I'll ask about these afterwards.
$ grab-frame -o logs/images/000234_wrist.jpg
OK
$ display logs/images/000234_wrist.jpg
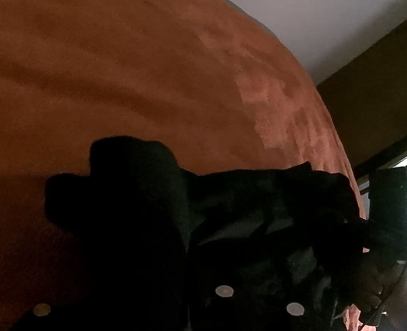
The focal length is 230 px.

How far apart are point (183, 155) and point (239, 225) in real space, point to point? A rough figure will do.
70 mm.
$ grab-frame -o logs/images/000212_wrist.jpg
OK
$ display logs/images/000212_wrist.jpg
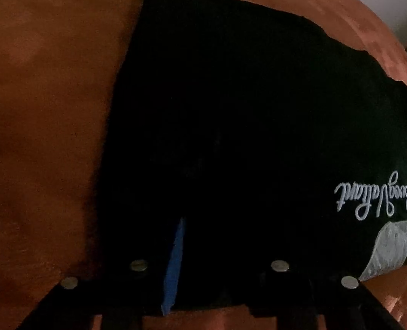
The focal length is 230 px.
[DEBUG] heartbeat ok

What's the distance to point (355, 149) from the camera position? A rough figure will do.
182 mm.
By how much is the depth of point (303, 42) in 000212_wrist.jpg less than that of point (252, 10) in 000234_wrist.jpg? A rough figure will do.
539 mm.
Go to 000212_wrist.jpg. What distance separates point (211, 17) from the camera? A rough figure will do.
196 mm.
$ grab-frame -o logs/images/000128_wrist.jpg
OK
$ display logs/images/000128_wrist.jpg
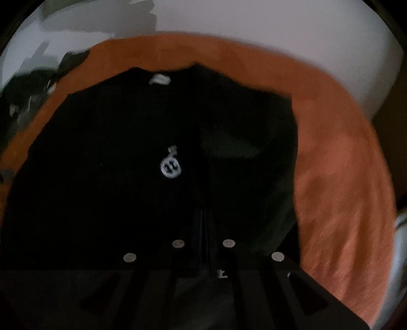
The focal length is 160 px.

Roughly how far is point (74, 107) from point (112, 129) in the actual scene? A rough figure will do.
115 mm.
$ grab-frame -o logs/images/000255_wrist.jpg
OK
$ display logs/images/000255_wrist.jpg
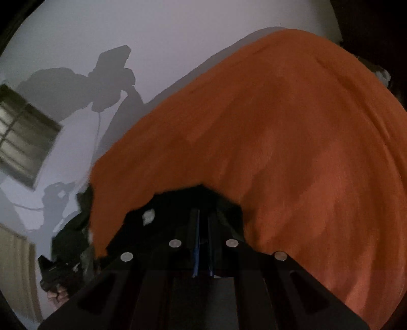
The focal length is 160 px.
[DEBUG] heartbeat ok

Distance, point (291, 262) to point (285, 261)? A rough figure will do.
4 mm.
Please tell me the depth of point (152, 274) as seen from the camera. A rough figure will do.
58 mm.
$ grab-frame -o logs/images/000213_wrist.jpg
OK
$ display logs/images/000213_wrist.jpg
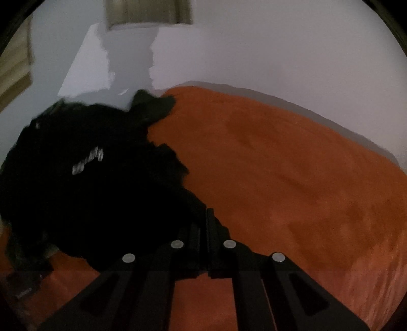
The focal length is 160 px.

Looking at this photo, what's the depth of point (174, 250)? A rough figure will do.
76 mm.
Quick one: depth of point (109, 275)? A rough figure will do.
53 mm.
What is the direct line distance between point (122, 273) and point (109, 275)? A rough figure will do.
7 mm.
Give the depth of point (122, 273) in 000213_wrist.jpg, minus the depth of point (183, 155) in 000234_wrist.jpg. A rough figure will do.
-133 mm.
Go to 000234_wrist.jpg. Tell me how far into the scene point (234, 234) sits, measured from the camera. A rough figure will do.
161 mm.
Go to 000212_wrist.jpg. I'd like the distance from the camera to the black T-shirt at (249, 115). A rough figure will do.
161 mm.
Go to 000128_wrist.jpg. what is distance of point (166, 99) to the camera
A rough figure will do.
201 mm.
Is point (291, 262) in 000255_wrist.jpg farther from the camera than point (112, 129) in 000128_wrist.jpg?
No.
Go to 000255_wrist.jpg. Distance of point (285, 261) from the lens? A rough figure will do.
63 mm.
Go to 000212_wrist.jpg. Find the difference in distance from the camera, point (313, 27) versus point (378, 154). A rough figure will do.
54 mm.
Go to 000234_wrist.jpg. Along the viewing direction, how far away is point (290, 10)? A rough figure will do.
760 mm.
